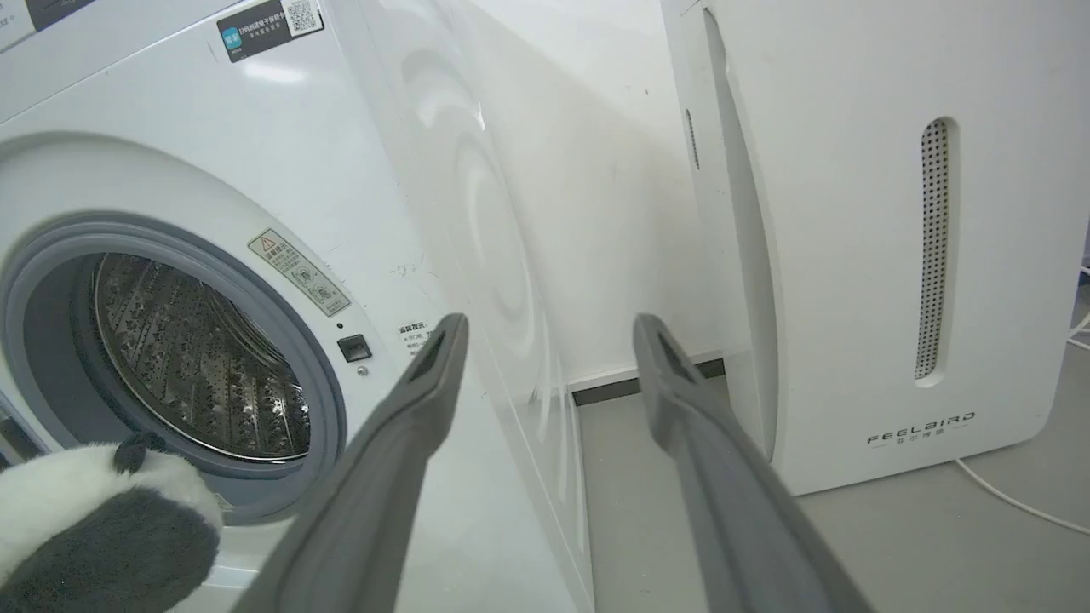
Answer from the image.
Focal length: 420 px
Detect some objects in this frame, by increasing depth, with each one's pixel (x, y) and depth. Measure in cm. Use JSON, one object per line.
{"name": "white washing machine", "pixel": [228, 232], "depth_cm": 31.6}
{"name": "white air purifier", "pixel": [893, 198], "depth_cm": 41.5}

